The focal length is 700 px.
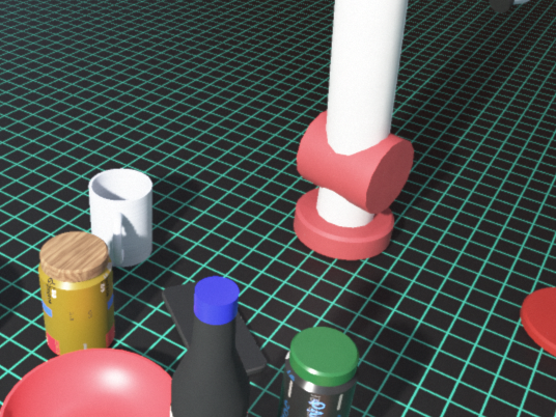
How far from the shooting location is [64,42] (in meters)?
1.404

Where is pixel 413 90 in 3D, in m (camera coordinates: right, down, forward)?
(0.257, -0.224, 1.358)

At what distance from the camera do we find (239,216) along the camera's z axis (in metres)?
0.954

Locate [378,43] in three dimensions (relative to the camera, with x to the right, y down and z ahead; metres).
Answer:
(0.104, -0.173, 0.745)

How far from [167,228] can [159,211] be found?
42mm

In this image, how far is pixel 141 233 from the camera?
2.718 feet

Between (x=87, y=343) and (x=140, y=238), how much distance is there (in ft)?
0.556

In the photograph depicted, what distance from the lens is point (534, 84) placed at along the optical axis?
143.8 centimetres

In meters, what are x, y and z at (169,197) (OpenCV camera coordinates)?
(-0.152, -0.015, 0.975)

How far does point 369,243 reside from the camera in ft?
2.904

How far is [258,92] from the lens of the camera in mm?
1287

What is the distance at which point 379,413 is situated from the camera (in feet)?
2.290

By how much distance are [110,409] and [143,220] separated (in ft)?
0.786

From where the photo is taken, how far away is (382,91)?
78.6 cm

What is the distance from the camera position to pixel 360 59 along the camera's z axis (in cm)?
75.8
